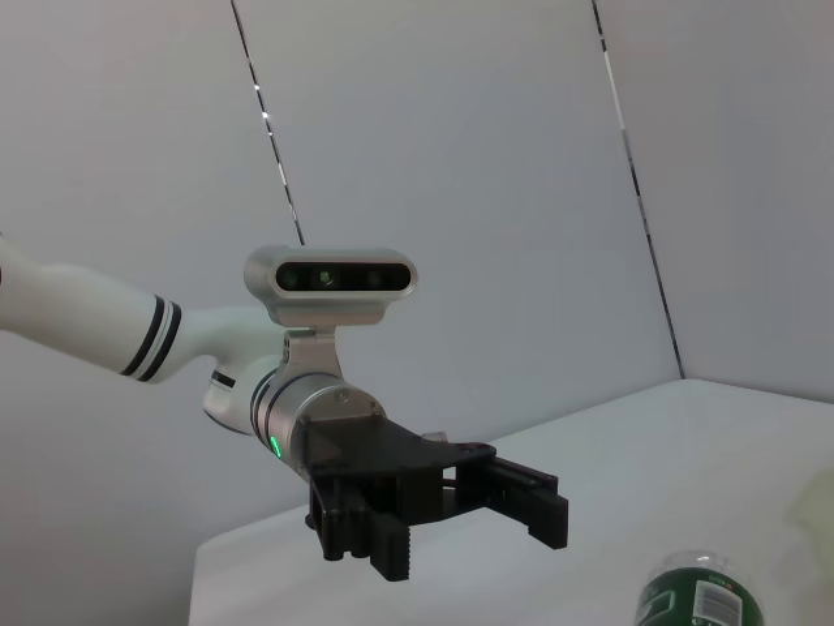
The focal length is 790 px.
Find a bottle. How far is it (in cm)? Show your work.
Location: (696, 587)
Endpoints: (645, 588), (749, 588)
Span in pixels = 749 - 645 = 104 px
Real span: about 4.8 cm
Depth = focal length * real span / span in pixels = 790 * 4.8 / 104 = 36.5 cm
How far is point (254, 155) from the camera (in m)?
0.834
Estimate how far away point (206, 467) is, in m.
0.834
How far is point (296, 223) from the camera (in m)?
0.849
